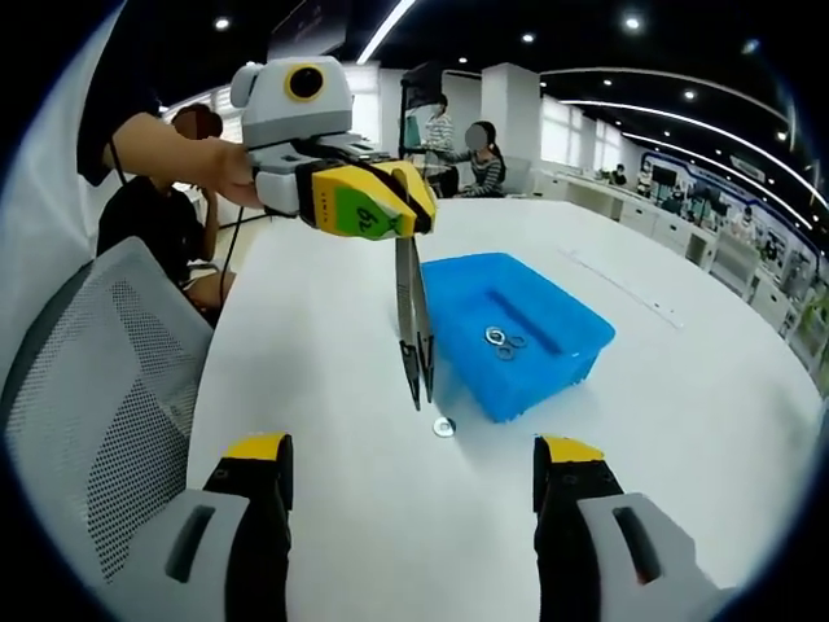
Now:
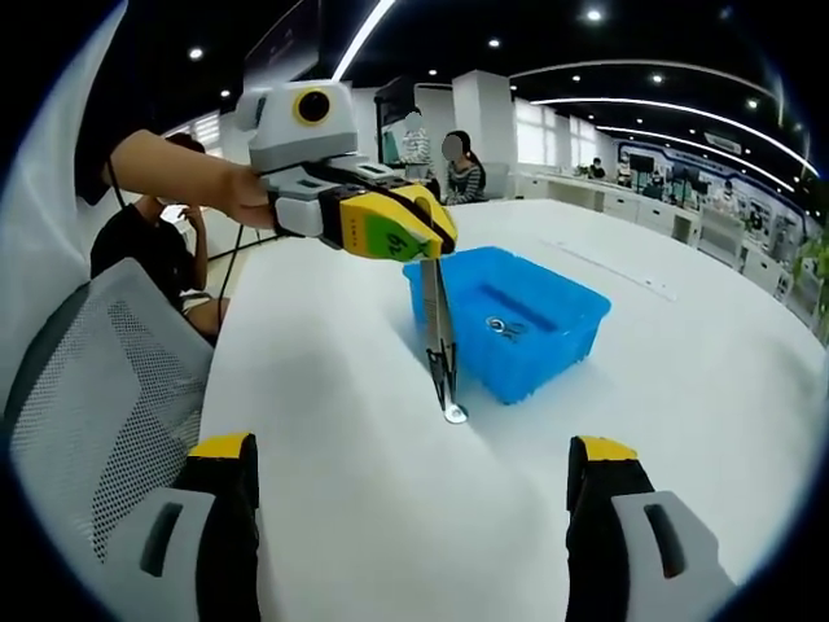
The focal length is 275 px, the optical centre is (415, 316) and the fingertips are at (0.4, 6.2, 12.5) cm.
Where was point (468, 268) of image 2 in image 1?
[476, 274]
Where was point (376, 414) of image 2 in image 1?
[361, 416]
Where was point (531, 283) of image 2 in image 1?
[538, 296]
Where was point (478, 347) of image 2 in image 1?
[474, 359]
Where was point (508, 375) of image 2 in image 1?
[502, 391]
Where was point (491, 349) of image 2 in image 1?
[486, 361]
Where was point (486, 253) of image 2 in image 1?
[497, 259]
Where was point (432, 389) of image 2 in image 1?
[407, 387]
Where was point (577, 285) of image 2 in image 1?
[581, 306]
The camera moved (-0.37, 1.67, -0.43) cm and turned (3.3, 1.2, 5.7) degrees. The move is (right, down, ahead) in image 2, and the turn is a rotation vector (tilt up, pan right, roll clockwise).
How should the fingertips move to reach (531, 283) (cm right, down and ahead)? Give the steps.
Same point in image 1: (538, 296)
Lens distortion: small
Without the rotation = (538, 296) rotated by (-3.3, -1.2, -5.7) degrees = (529, 300)
Parallax in y = 300 − 283 = 17 px
Pixels from centre = 300 − 316 = -16 px
Depth = (focal length × move down − pixels from centre × move ahead) / parallax = (275 × 1.67 − (-16) × (-0.43)) / 17 = (459.25 − 6.88) / 17 = 452.37 / 17 = 26.6 cm
Right of the camera ≈ 12.1 cm
Down from the camera ≈ -3.5 cm
Offset = (right, down, depth) − fingertips = (12.1, -3.5, 26.6) − (0.4, 6.2, 12.5) = (11.7, -9.7, 14.1) cm
Would closing now pinch that exact spot? no
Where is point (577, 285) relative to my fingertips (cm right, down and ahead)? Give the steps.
Same point in image 1: (581, 306)
Lens distortion: large, but it has little effect on this depth
Without the rotation = (581, 306) rotated by (-3.3, -1.2, -5.7) degrees = (572, 306)
Parallax in y = 306 − 285 = 21 px
Pixels from centre = 306 − 316 = -10 px
Depth = (focal length × move down − pixels from centre × move ahead) / parallax = (275 × 1.67 − (-10) × (-0.43)) / 21 = (459.25 − 4.3) / 21 = 454.95 / 21 = 21.7 cm
Right of the camera ≈ 14.7 cm
Down from the camera ≈ -2.8 cm
Offset = (right, down, depth) − fingertips = (14.7, -2.8, 21.7) − (0.4, 6.2, 12.5) = (14.3, -9.0, 9.2) cm
Would closing now pinch that exact spot? no
